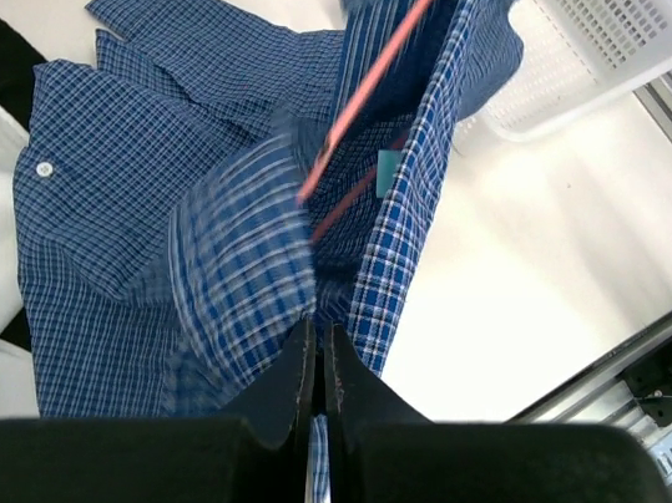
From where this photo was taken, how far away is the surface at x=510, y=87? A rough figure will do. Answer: Estimated at 64 cm.
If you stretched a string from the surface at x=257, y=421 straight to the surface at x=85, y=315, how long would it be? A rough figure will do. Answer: Roughly 38 cm in a straight line.
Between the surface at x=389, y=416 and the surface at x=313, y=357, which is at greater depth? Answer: The surface at x=313, y=357 lies farther out.
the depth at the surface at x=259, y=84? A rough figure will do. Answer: 53 cm, roughly.
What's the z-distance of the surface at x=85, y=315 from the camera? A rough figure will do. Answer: 40 cm.
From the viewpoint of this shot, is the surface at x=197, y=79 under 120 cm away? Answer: Yes.
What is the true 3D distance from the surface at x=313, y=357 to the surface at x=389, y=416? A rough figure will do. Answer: I'd say 4 cm.
